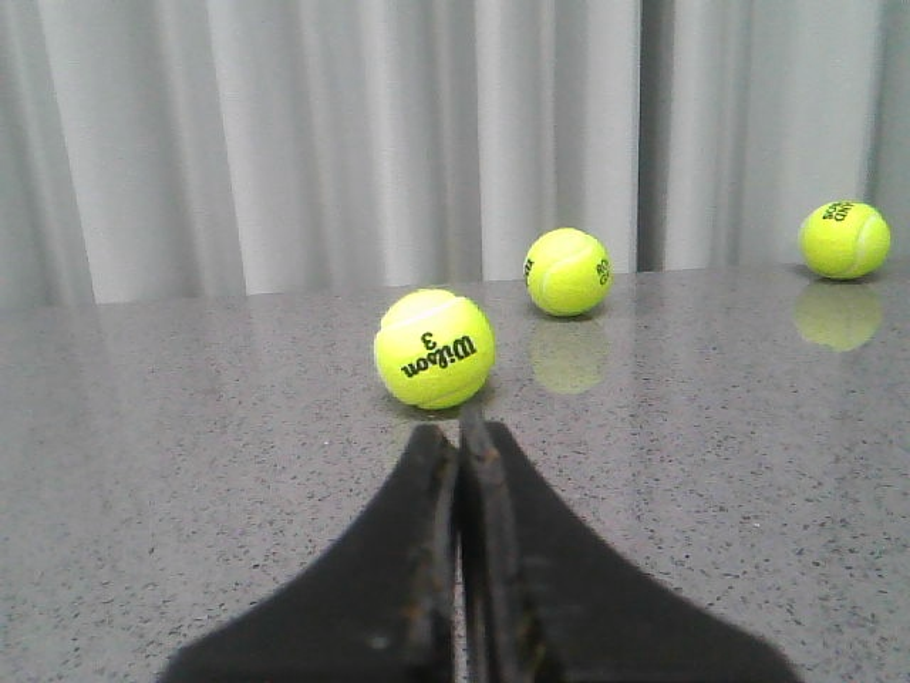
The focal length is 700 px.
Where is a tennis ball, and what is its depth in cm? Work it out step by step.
Location: (434, 349)
Edge pixels: (374, 350), (494, 350)
Span in the image = 494 - 374 = 120 px
Physical span: about 6.6 cm
Depth = focal length * physical span / span in the image = 700 * 6.6 / 120 = 38.5 cm
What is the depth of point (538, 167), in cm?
66.3
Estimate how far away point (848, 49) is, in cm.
62.3
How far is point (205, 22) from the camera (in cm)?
61.3
